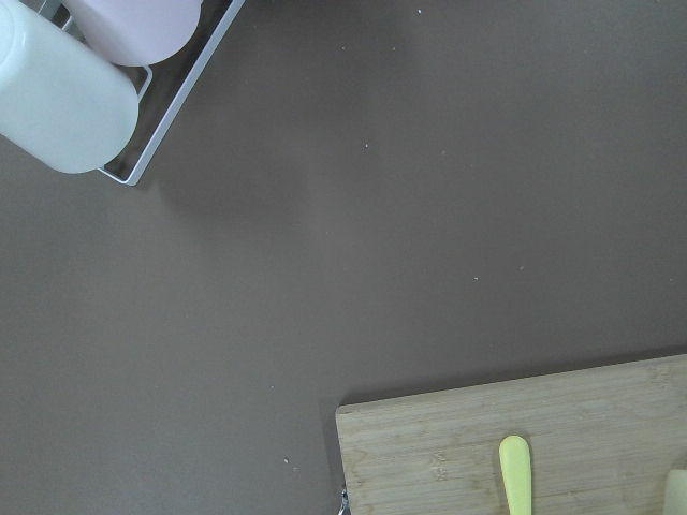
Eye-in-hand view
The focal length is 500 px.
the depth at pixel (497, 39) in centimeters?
The depth is 38.6 centimetres.
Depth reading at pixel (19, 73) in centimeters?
Somewhere near 23.8 centimetres.
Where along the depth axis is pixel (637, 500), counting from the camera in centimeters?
Its depth is about 37.2 centimetres.
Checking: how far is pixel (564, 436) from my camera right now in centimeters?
That's 37.3 centimetres.
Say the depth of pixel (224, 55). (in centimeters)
Maybe 39.5 centimetres.
